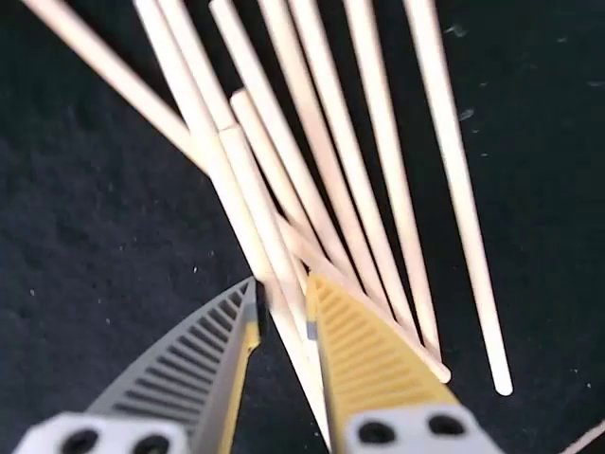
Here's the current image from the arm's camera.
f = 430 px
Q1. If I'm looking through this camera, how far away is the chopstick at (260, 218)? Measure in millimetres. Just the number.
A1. 122

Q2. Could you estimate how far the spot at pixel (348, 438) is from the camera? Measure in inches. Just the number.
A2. 2.9

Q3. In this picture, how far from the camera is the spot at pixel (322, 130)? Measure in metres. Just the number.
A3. 0.127

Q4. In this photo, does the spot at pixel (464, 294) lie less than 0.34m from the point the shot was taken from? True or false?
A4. True

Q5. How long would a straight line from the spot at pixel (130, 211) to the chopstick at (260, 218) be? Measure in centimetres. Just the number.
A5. 4.6

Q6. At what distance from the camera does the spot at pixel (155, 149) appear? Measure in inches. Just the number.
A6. 5.2

